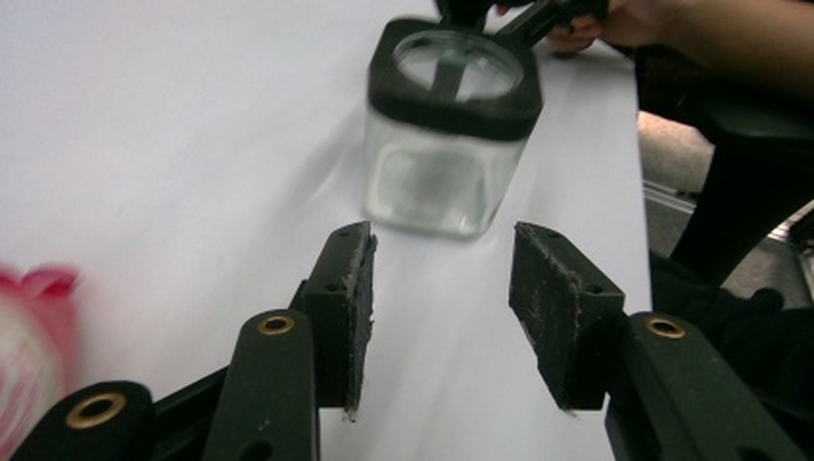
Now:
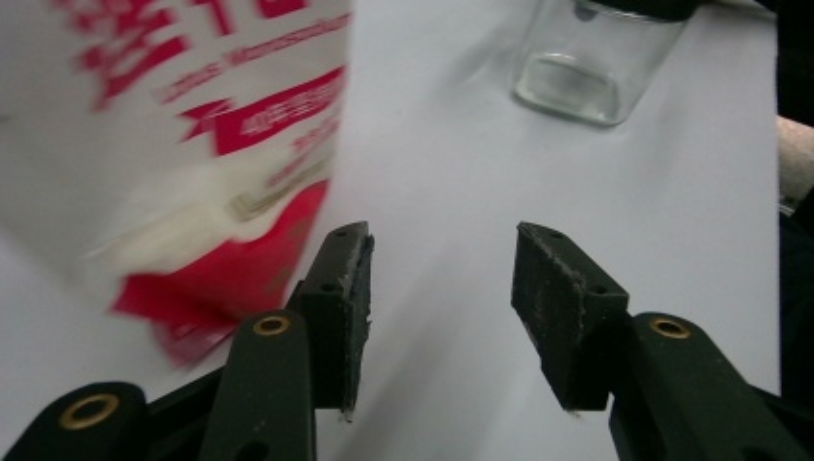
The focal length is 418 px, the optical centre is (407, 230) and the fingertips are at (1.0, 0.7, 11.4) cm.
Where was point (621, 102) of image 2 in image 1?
[487, 200]
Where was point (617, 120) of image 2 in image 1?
[480, 228]
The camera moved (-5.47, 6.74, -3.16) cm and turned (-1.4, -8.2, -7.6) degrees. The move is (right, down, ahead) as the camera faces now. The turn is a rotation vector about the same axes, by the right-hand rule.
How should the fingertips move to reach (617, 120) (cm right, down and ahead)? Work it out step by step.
In image 1: (480, 228)
Lens distortion: small
With the camera's turn undone = (480, 228) rotated by (1.4, 8.2, 7.6) degrees = (544, 232)
Parallax in y = 232 - 120 = 112 px
Pixels from centre = 232 - 230 = 2 px
Depth = (focal length * move down - pixels from centre * move ahead) / parallax = (418 * 6.74 - 2 * (-3.16)) / 112 = (2817.32 - (-6.32)) / 112 = 2823.64 / 112 = 25.2 cm
Right of the camera ≈ 12.7 cm
Down from the camera ≈ -6.8 cm
Offset = (right, down, depth) - fingertips = (12.7, -6.8, 25.2) - (1.0, 0.7, 11.4) = (11.7, -7.5, 13.8) cm
Between the fingers? no
